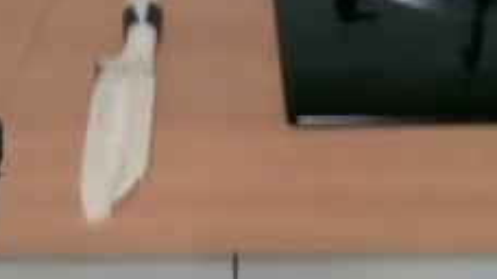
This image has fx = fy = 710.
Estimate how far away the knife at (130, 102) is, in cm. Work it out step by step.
Real span ≈ 4.6 cm
Edges: (90, 98), (153, 105)
Span in the image = √((153 - 90)² + (105 - 98)²) = 63 px
Distance = focal length · real span / span in the image = 710 · 4.6 / 63 = 51.8 cm
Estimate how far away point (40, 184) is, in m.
0.45
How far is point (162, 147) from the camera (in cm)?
47.9
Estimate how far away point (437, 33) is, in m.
0.59
